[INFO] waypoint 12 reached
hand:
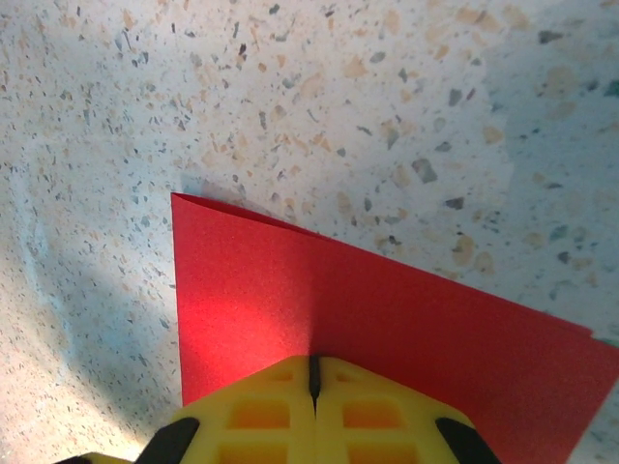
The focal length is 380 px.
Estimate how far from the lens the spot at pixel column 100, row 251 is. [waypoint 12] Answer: Approximately 132 millimeters.
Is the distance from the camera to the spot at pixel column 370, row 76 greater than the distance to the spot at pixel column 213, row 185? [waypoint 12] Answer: No.
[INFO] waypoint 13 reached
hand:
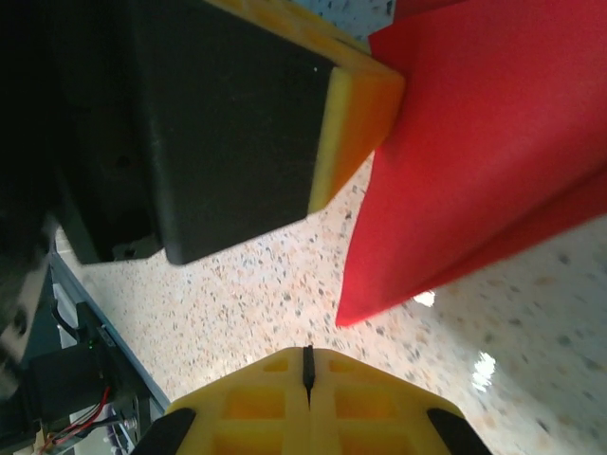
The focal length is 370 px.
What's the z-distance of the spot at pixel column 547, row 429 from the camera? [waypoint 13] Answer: Approximately 86 millimeters.
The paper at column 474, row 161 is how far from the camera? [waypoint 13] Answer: Approximately 87 millimeters.
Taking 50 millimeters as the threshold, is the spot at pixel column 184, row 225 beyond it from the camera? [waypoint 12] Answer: Yes.
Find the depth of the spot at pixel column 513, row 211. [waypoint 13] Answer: Approximately 82 millimeters.
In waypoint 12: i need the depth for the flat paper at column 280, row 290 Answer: Approximately 90 millimeters.
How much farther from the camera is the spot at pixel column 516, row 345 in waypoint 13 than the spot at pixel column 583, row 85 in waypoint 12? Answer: 37 millimeters.
